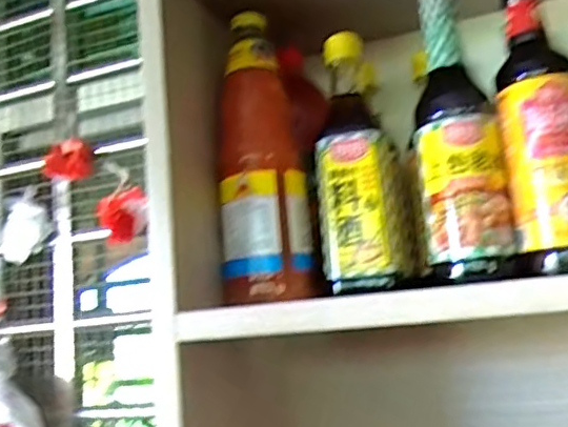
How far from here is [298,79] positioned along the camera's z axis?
626 millimetres

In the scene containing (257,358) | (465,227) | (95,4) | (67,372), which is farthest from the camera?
(95,4)

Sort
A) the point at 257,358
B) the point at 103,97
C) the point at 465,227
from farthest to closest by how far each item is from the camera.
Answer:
the point at 103,97 → the point at 257,358 → the point at 465,227

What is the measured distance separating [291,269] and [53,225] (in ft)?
1.802

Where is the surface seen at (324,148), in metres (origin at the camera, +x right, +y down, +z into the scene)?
(0.035, -0.056, 0.511)

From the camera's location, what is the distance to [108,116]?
37.03 inches

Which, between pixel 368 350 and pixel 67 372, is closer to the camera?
pixel 368 350

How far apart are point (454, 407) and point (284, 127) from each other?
0.322 m

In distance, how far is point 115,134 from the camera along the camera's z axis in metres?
0.946

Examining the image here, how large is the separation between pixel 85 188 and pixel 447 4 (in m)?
0.575

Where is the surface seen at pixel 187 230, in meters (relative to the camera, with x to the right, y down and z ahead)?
(-0.075, 0.014, 0.455)

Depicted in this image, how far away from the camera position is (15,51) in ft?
5.948

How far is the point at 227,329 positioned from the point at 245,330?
1.2cm

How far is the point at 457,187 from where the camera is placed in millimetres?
451

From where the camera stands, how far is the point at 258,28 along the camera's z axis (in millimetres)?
565

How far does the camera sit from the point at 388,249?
1.546 feet

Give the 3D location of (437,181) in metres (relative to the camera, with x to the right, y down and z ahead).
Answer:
(0.121, -0.025, 0.461)

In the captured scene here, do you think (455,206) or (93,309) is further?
(93,309)

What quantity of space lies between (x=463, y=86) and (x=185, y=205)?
0.251 m

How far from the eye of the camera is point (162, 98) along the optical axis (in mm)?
477

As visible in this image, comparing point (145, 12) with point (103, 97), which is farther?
point (103, 97)

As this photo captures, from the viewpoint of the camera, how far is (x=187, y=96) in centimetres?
50.0

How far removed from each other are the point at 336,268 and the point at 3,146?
1102 mm
